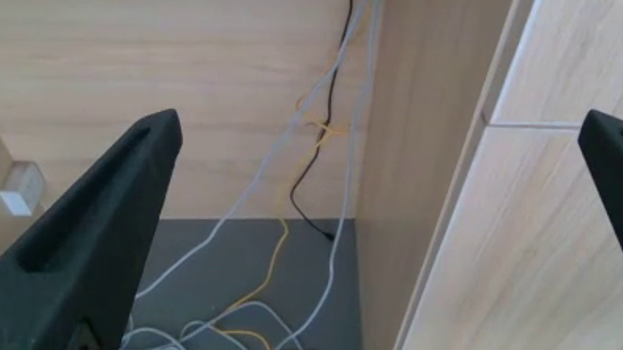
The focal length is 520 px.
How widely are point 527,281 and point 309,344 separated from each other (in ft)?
2.091

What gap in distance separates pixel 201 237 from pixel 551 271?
0.874 m

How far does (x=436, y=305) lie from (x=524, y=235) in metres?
0.152

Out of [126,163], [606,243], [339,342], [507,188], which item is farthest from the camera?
[339,342]

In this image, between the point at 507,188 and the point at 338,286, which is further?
the point at 338,286

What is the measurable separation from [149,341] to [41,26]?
2.097 ft

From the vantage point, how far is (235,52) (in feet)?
3.014

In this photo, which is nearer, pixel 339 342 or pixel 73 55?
pixel 73 55

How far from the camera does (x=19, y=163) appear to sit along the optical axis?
113.5 cm

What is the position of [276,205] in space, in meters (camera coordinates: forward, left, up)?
(1.243, 0.074, -0.072)

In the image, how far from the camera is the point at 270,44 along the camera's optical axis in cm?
90.5

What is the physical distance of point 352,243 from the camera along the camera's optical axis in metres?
1.230

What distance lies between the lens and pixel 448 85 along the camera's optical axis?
0.454 meters

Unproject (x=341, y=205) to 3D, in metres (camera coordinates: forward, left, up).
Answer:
(1.239, -0.076, -0.072)

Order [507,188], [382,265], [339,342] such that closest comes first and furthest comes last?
[507,188], [382,265], [339,342]

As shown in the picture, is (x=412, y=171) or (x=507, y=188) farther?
(x=412, y=171)

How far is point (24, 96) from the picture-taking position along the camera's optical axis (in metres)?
1.006

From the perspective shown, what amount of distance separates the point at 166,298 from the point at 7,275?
1.149 m

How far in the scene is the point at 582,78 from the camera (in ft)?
1.129

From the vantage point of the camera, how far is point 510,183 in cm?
43.0

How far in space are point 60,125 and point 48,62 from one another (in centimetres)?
15.5

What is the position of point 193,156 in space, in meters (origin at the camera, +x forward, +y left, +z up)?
(1.123, 0.242, 0.038)

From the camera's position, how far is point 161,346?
3.646 feet
